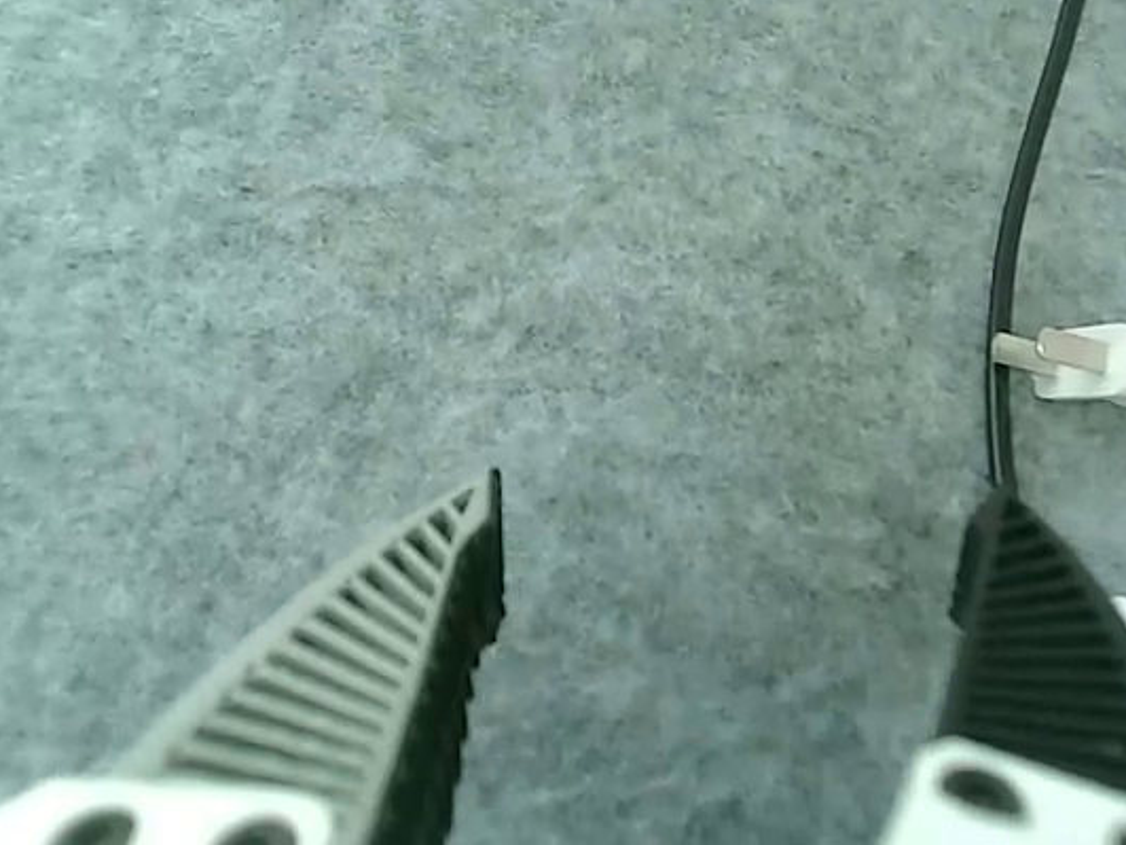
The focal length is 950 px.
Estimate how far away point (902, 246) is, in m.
0.216
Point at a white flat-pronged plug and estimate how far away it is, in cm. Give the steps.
Location: (1112, 369)
Endpoints: (1115, 403), (1123, 325)
Apparent span = sqrt((1123 - 1115)^2 + (403 - 325)^2) = 78 px
Real span ≈ 1.6 cm
Depth = focal length * real span / apparent span = 950 * 1.6 / 78 = 19.5 cm
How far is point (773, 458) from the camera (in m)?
0.188
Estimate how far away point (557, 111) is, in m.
0.216
